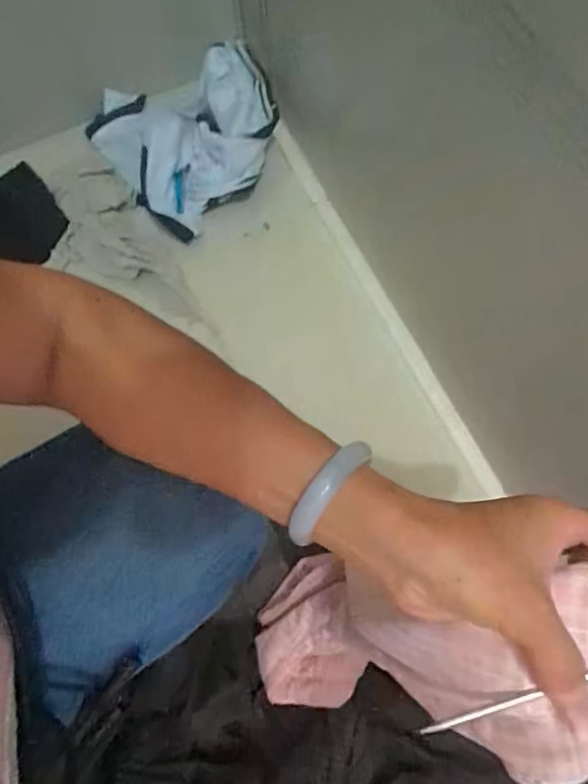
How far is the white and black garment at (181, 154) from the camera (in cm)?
74.3
